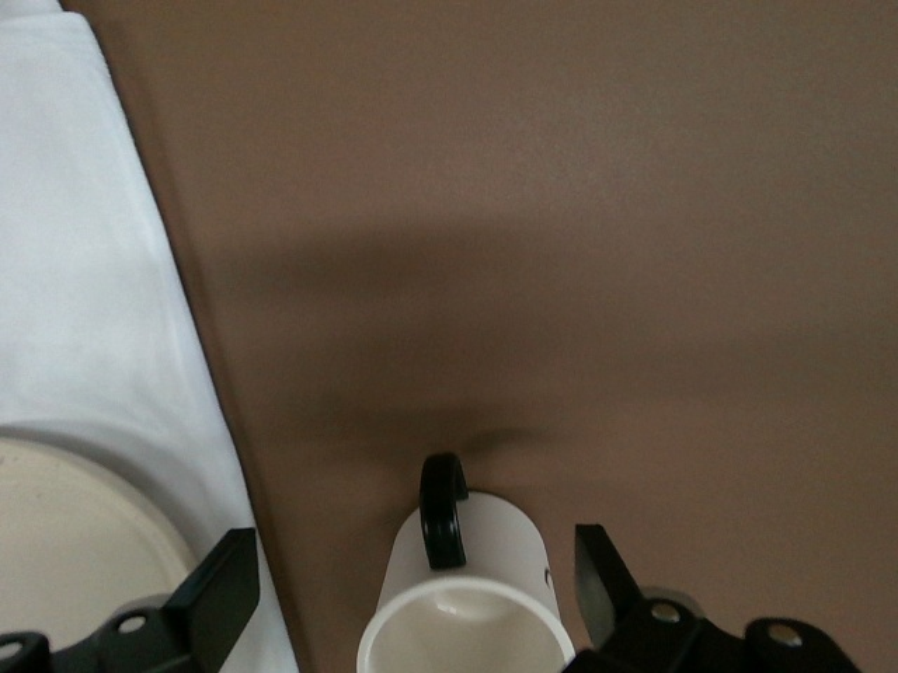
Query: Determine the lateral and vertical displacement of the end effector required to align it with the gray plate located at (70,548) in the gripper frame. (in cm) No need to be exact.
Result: It's 21cm left and 8cm down in the gripper's frame.
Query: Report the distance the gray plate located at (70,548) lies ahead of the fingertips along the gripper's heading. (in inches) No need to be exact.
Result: 6in ahead.
